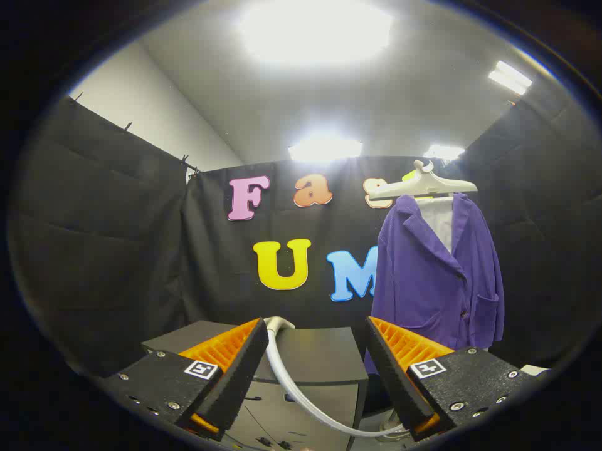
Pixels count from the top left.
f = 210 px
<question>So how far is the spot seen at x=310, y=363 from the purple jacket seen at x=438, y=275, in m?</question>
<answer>Estimated: 0.385 m.</answer>
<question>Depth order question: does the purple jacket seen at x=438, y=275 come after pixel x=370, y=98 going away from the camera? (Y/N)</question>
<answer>N</answer>
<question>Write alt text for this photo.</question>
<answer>A wrist camera view of a two-fingered gripper facing a purple jacket on a white hanger, with colourful letters on a black curtain behind.</answer>
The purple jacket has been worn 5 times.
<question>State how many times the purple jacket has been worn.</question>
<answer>5 times</answer>
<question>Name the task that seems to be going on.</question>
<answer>Steaming a hanging garment</answer>
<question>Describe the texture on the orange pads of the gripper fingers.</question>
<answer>The orange pads have a ribbed texture of parallel ridges.</answer>
